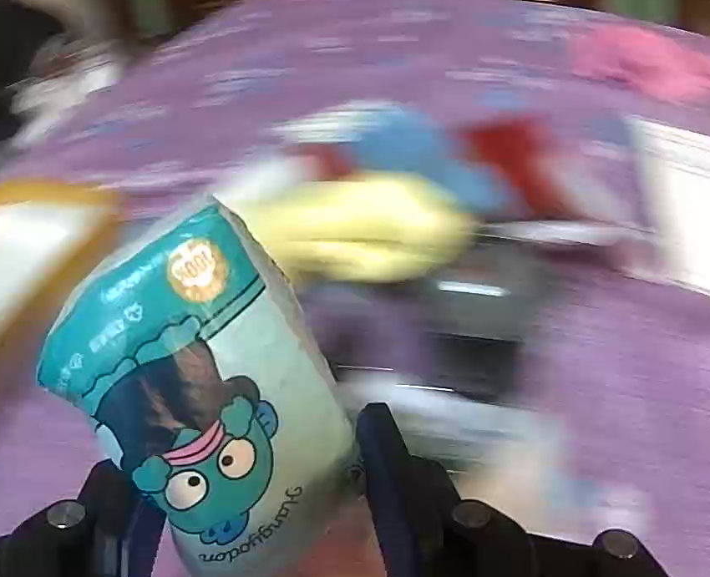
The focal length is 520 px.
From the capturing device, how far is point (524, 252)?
22.5 centimetres

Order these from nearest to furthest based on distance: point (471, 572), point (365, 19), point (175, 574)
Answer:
point (471, 572), point (175, 574), point (365, 19)

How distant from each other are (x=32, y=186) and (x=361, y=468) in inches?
14.03

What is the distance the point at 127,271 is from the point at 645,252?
0.989ft

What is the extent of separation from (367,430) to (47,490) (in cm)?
19.7

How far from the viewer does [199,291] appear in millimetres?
85

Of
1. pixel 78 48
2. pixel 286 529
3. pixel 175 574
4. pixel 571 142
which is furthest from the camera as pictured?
pixel 78 48

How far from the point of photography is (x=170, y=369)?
82 millimetres

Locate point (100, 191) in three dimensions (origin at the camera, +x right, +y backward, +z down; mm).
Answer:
(-176, -322, -68)

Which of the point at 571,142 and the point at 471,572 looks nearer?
the point at 471,572

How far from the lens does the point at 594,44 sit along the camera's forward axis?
48.4 cm

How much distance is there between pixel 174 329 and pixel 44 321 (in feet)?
0.757

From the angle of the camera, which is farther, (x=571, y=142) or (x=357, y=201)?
(x=571, y=142)

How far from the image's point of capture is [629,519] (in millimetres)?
183

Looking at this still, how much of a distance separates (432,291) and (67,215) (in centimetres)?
29.1

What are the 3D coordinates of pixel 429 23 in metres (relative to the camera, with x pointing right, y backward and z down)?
(0.100, -0.558, -0.315)

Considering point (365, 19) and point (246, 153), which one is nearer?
point (246, 153)

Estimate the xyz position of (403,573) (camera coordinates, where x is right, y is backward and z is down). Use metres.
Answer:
(0.010, -0.077, 0.048)

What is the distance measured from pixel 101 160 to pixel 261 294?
41.2 centimetres

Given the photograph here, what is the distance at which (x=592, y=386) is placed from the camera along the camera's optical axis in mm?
231

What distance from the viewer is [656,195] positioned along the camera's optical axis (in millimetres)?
316

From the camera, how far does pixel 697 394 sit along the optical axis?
0.710 ft

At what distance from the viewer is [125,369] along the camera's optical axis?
79 millimetres
